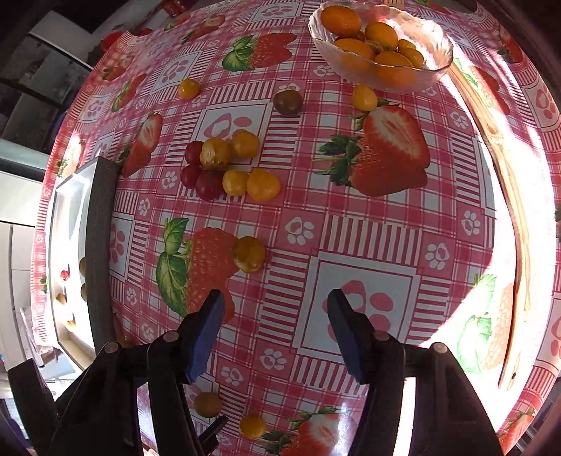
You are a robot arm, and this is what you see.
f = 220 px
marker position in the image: Can't see any marker.
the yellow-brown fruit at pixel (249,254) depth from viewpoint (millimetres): 133
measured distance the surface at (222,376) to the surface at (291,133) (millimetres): 203
